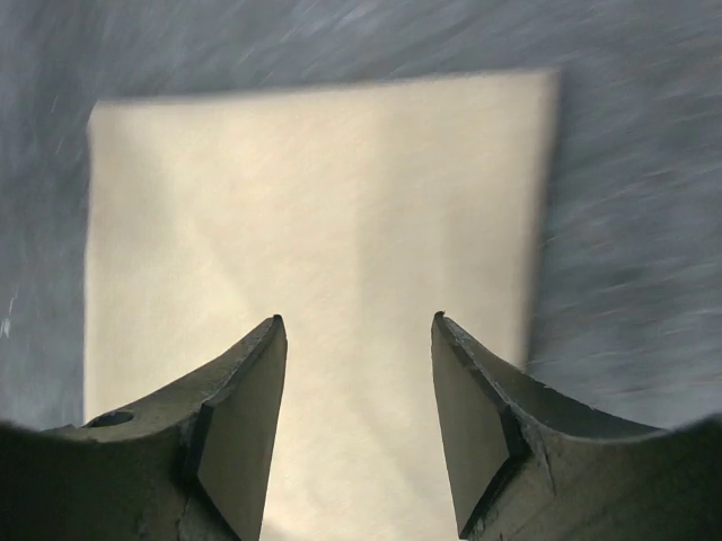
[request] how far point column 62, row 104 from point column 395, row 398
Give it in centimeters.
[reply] 28.1
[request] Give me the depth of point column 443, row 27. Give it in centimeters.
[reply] 20.5
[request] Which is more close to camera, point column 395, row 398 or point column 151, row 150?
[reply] point column 395, row 398
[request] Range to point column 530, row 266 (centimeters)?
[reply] 19.5
